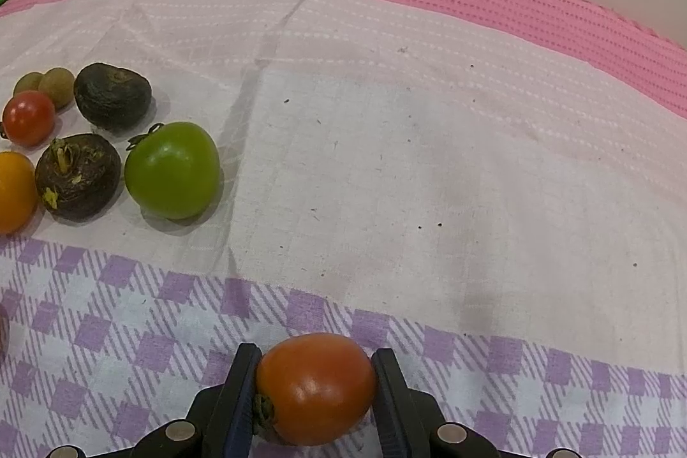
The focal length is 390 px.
spatial distance the red tomato at pixel 30,113 to the red-orange tomato at pixel 317,381	19.1 cm
the red-orange tomato at pixel 317,381 span across	2.9 cm
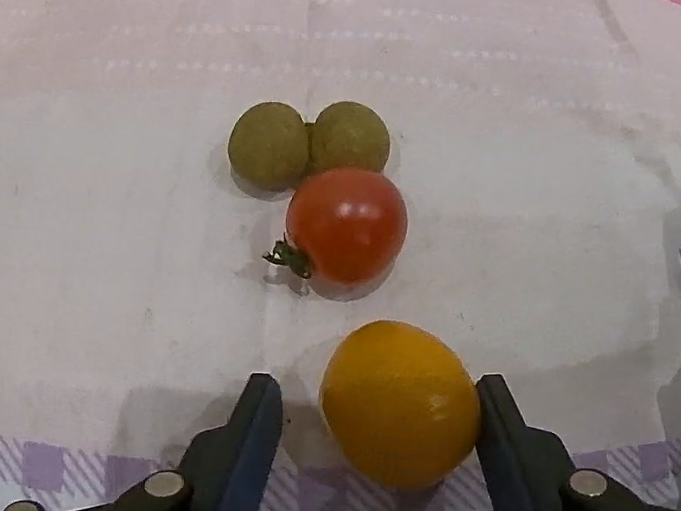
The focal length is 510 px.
spatial distance the orange fruit at pixel 402,409 to the red tomato at pixel 347,221	4.6 cm
the red tomato span across	3.0 cm
